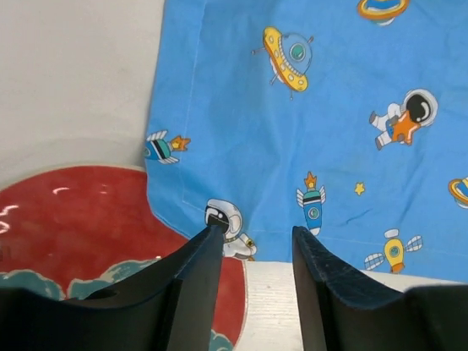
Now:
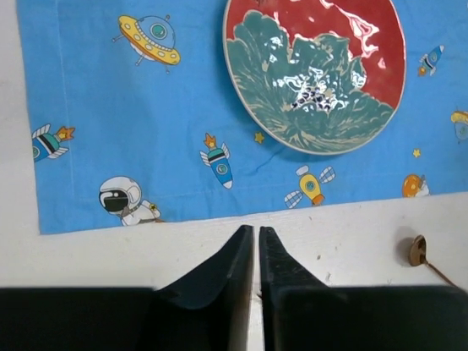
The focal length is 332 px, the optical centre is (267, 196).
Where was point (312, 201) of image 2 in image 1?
[391, 268]
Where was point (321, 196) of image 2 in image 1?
[401, 265]
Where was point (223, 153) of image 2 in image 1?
[319, 196]
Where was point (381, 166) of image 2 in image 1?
out of view
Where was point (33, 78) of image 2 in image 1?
[160, 75]
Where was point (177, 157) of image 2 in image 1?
[275, 190]
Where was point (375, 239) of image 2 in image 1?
hidden
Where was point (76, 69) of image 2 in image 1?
[204, 76]
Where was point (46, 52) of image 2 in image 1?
[180, 52]
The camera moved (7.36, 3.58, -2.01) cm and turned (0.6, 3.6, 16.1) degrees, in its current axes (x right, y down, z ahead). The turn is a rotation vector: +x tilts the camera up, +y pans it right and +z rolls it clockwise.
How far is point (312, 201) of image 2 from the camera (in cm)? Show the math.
In image 1: (391, 268)
Lens distortion: small
Without the rotation = (391, 268) rotated by (-0.6, -3.6, -16.1) degrees = (383, 236)
Shift in x = 383 - 312 = 71 px
Pixels from centre = 383 - 267 = 116 px
Depth = (focal length · move right - pixels from centre · move ahead) / shift = (332 · 7.36 - 116 · (-2.01)) / 71 = (2443.52 - (-233.16)) / 71 = 2676.68 / 71 = 37.7 cm
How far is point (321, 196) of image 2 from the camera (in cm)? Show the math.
In image 1: (401, 265)
Lens distortion: small
Without the rotation = (401, 265) rotated by (-0.6, -3.6, -16.1) degrees = (392, 231)
Shift in x = 392 - 321 = 71 px
Pixels from centre = 392 - 267 = 125 px
Depth = (focal length · move right - pixels from centre · move ahead) / shift = (332 · 7.36 - 125 · (-2.01)) / 71 = (2443.52 - (-251.25)) / 71 = 2694.77 / 71 = 38.0 cm
